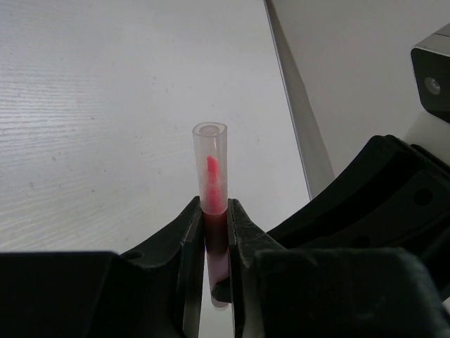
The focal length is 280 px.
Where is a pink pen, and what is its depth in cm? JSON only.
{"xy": [209, 134], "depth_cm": 10.4}
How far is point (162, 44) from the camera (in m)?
0.322
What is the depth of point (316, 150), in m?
0.684
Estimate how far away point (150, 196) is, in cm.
27.9
